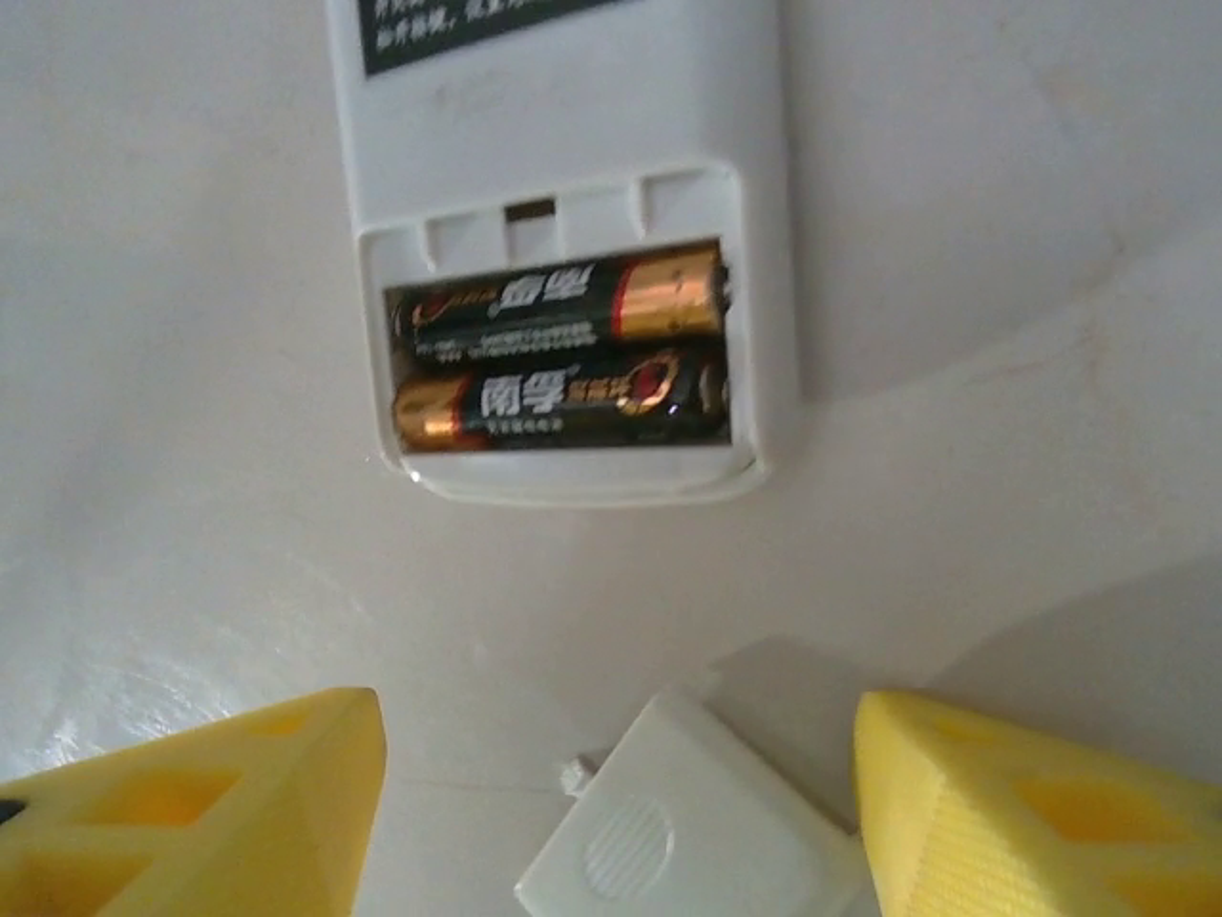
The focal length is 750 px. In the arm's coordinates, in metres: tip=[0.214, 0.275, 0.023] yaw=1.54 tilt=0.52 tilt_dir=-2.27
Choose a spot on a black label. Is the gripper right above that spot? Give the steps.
Black label: at (405, 33)
Going straight down, the gripper lands at: (649, 691)
Error right in the picture ≈ -0.024 m
Error up in the picture ≈ 0.082 m
Picture right, in the arm's axes = (cos(yaw), sin(yaw)) = (cos(1.54), sin(1.54)) = (0.031, 1.000)
Picture up, in the arm's axes = (-sin(yaw), cos(yaw)) = (-1.000, 0.031)
Move = error right * picture right + error up * picture up = -0.024 * (0.031, 1.000) + 0.082 * (-1.000, 0.031) = (-0.083, -0.021) m
Goal = tip + move = (0.214, 0.275) + (-0.083, -0.021) = (0.131, 0.254) m
Distance to move = sqrt((-0.083)^2 + (-0.021)^2) = 0.086 m
Lined up (within 0.02 m)? 0.086 >= 0.02, so no
